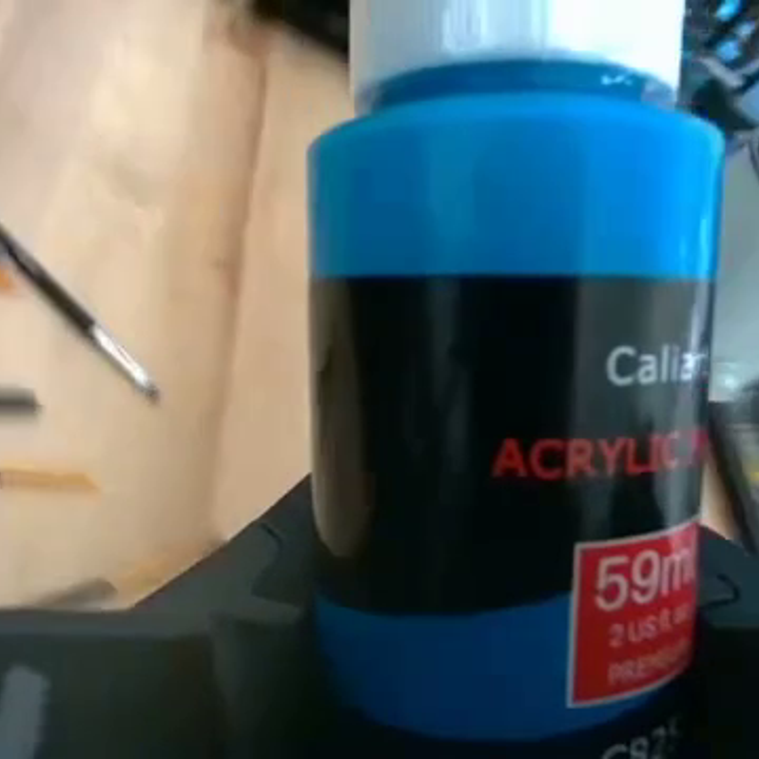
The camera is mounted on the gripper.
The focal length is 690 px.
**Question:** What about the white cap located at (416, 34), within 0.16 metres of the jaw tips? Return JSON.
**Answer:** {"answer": true}

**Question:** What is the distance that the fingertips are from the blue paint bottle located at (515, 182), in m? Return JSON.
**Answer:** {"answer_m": 0.065}

